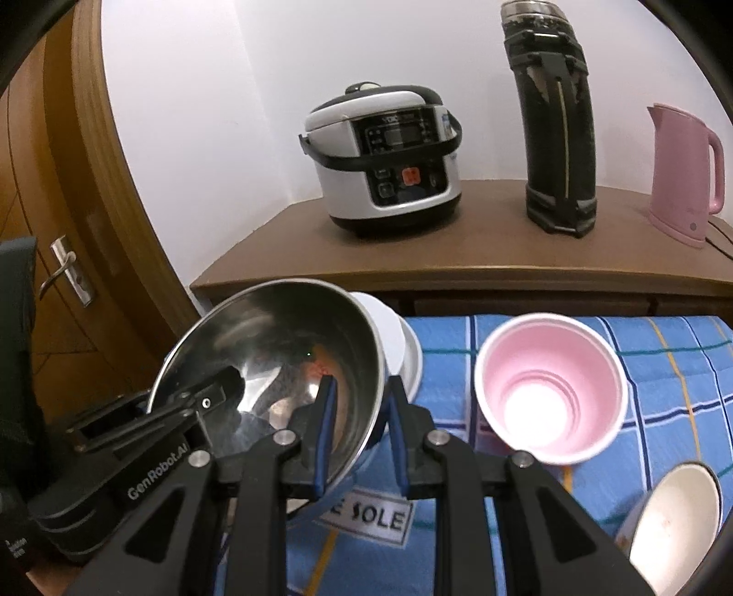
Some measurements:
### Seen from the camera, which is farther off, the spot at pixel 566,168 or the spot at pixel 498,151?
The spot at pixel 498,151.

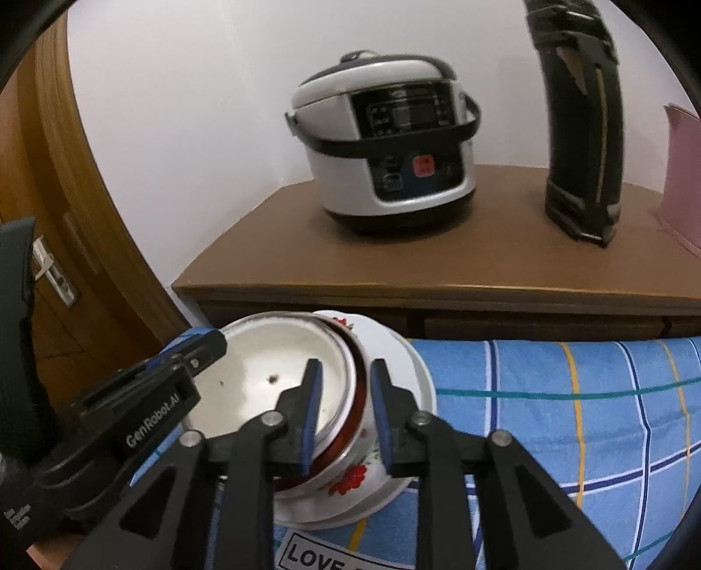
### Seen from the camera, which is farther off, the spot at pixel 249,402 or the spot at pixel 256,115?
The spot at pixel 256,115.

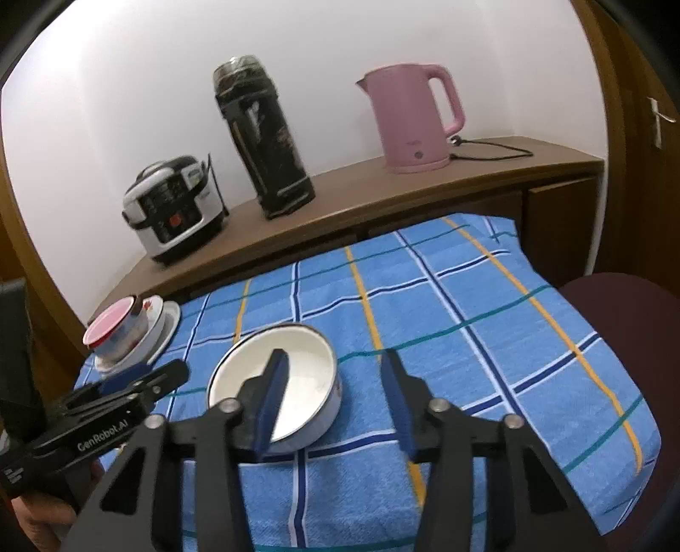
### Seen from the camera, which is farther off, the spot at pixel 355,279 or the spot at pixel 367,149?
The spot at pixel 367,149.

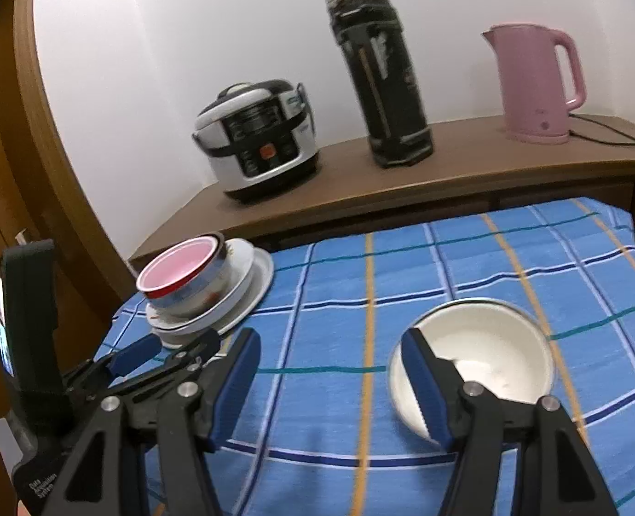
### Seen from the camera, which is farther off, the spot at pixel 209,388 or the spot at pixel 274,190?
The spot at pixel 274,190.

